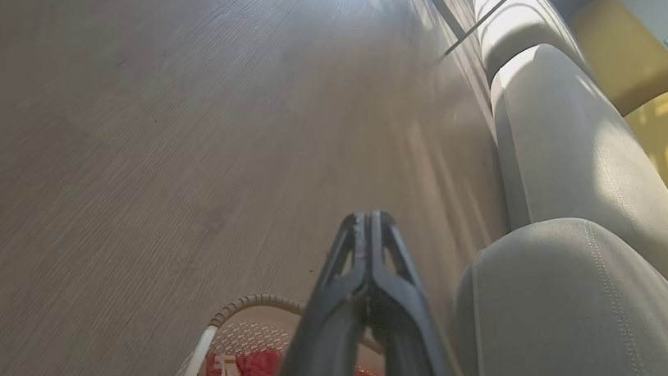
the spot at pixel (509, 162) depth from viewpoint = 1.29m.
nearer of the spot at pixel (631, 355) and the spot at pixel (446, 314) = The spot at pixel (631, 355).
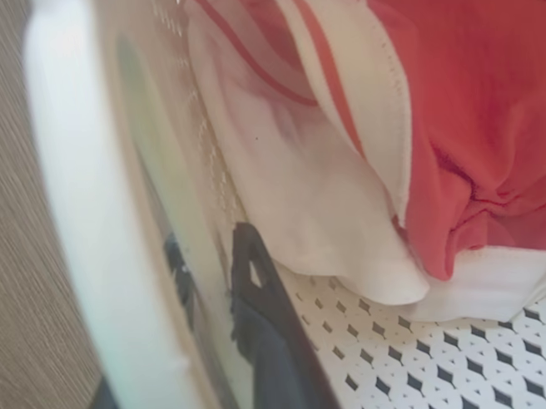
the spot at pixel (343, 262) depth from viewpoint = 0.16m.
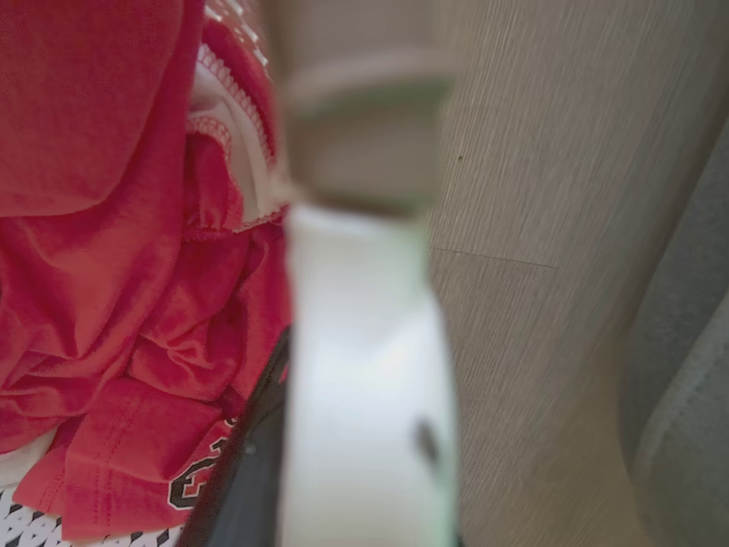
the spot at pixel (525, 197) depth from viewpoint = 0.25m.
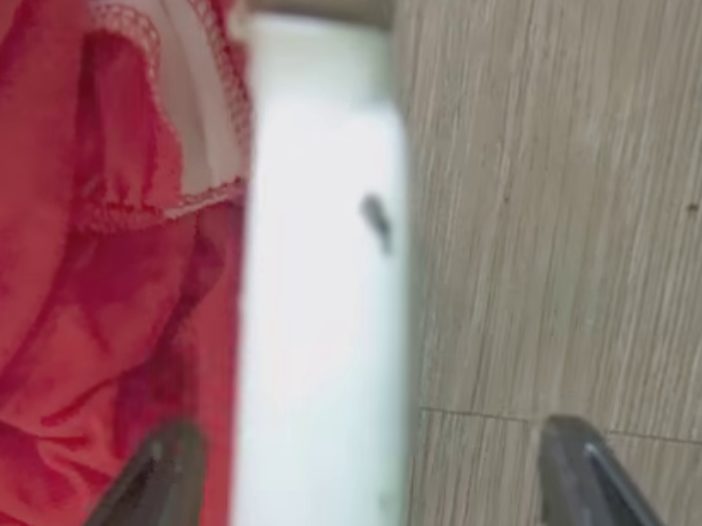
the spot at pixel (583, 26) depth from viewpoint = 0.20m.
